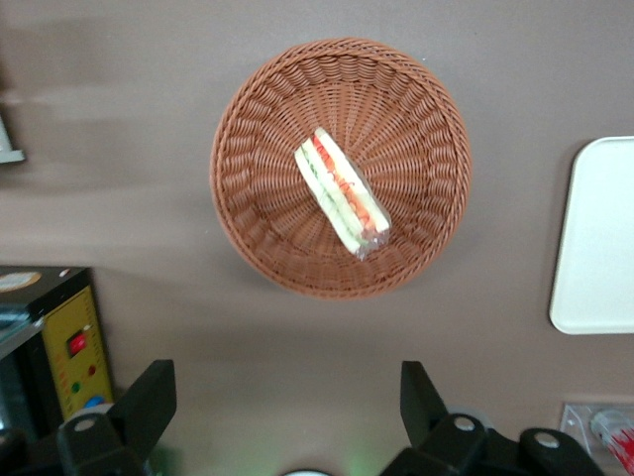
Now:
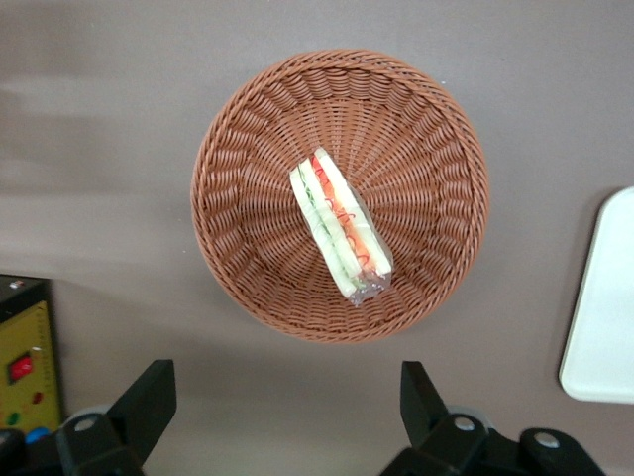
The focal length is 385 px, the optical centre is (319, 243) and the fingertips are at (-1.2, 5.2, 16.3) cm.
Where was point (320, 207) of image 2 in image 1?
[323, 179]
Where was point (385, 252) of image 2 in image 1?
[383, 212]
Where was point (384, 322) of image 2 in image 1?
[388, 277]
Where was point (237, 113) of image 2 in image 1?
[244, 103]
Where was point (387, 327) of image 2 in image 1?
[391, 281]
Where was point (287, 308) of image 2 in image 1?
[302, 273]
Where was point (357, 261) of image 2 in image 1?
[359, 221]
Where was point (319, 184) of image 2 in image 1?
[321, 160]
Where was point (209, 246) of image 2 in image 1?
[229, 223]
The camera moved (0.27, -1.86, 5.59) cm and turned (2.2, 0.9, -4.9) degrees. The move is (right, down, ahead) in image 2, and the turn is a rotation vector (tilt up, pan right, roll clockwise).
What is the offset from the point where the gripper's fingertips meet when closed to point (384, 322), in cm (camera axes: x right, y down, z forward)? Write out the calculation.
In image 1: (388, 277)
Lens distortion: small
With the camera's turn undone = (388, 277) rotated by (-2.2, -0.9, 4.9) degrees = (378, 297)
Shift in y = 297 - 322 = -25 px
Pixels from centre = 297 - 243 = 54 px
Depth = (focal length * move down - pixels from centre * move ahead) / shift = (385 * (-1.86) - 54 * 5.59) / (-25) = (-716.1 - 301.86) / (-25) = -1017.96 / (-25) = 40.7 cm
Right of the camera = (x - centre x) * depth / focal length = (384 - 319) * 40.7 / 385 = 6.9 cm
Down from the camera = (y - centre y) * depth / focal length = (322 - 243) * 40.7 / 385 = 8.4 cm
Offset = (right, down, depth) - fingertips = (6.9, 8.4, 40.7) - (-1.2, 5.2, 16.3) = (8.1, 3.2, 24.4) cm
Between the fingers? no
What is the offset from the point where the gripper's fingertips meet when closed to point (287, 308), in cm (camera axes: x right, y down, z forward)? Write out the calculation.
In image 1: (302, 273)
Lens distortion: small
With the camera's turn undone = (302, 273) rotated by (-2.2, -0.9, 4.9) degrees = (293, 286)
Shift in y = 286 - 308 = -22 px
Pixels from centre = 286 - 243 = 43 px
Depth = (focal length * move down - pixels from centre * move ahead) / shift = (385 * (-1.86) - 43 * 5.59) / (-22) = (-716.1 - 240.37) / (-22) = -956.47 / (-22) = 43.5 cm
Right of the camera = (x - centre x) * depth / focal length = (287 - 319) * 43.5 / 385 = -3.6 cm
Down from the camera = (y - centre y) * depth / focal length = (308 - 243) * 43.5 / 385 = 7.3 cm
Offset = (right, down, depth) - fingertips = (-3.6, 7.3, 43.5) - (-1.2, 5.2, 16.3) = (-2.4, 2.1, 27.2) cm
Between the fingers? no
